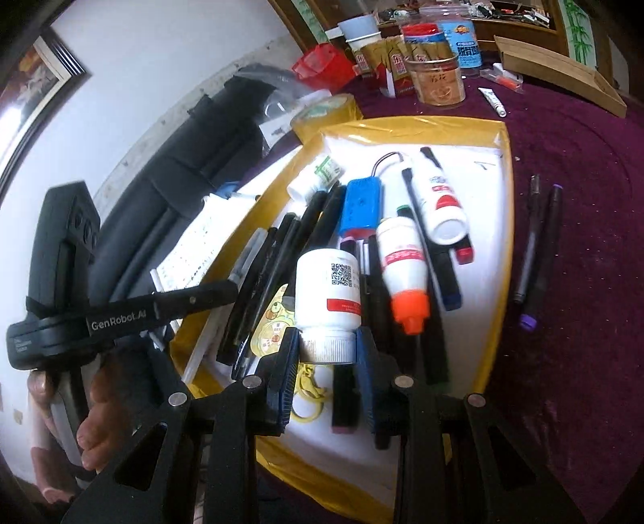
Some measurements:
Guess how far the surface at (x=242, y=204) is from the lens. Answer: Roughly 32.6 centimetres from the viewpoint.
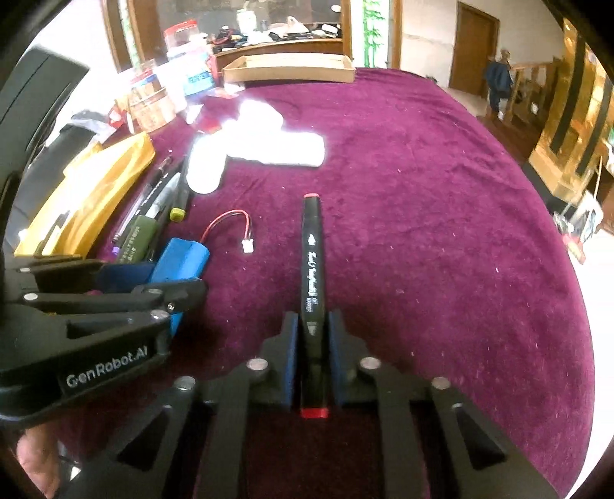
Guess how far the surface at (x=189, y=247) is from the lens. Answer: Roughly 14.4 centimetres from the viewpoint.
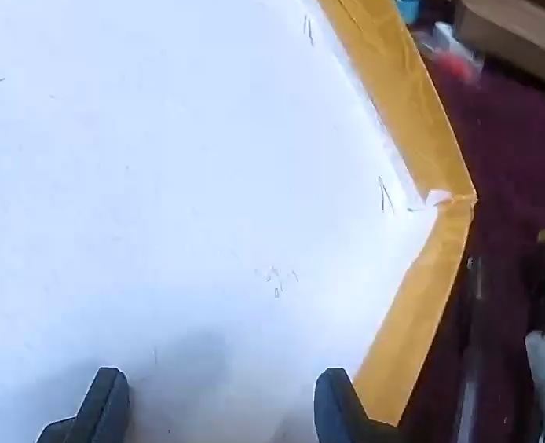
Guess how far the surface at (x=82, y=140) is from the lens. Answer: Roughly 12.7 centimetres from the viewpoint.
